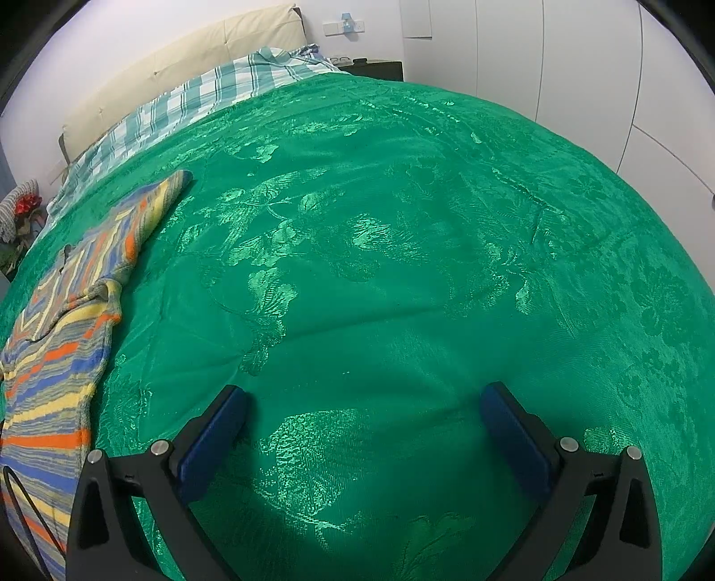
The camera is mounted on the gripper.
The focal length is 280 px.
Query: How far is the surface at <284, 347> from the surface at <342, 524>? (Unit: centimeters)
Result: About 8.2 cm
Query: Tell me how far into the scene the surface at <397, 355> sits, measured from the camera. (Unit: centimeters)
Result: About 11.6 cm
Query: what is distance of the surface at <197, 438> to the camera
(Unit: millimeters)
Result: About 67 mm
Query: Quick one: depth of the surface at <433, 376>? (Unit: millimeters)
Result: About 109 mm
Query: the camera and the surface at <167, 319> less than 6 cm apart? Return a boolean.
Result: False
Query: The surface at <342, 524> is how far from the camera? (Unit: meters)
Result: About 0.077 m
